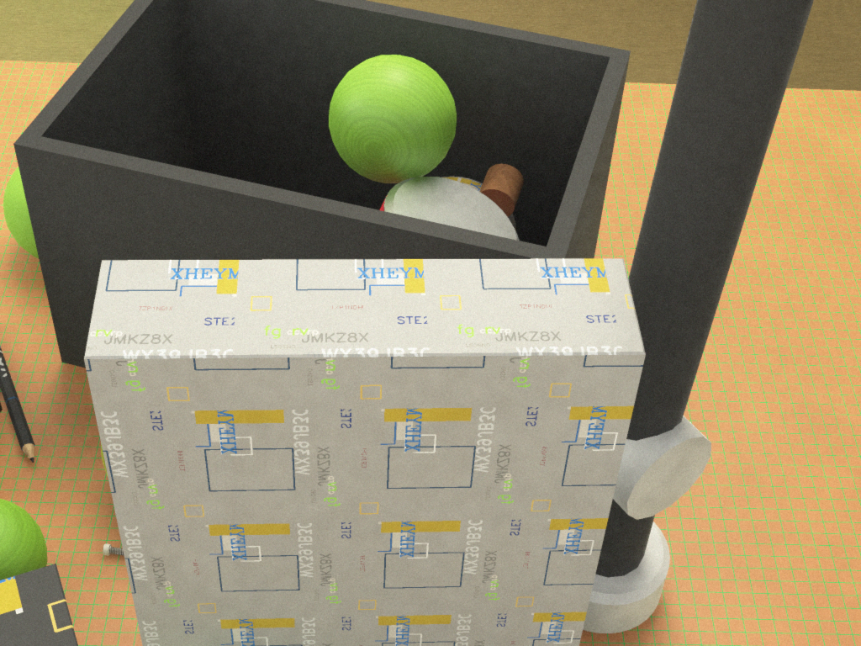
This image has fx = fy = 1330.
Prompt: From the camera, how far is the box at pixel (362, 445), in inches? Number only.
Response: 20.4

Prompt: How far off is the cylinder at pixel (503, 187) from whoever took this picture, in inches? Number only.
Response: 32.4

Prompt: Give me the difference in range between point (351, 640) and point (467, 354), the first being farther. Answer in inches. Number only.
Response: 5.2

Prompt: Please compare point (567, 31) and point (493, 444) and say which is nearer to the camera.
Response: point (493, 444)

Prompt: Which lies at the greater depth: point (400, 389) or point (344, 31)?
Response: point (344, 31)

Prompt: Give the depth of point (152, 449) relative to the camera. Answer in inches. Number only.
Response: 20.2

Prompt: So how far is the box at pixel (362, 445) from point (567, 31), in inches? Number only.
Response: 75.3

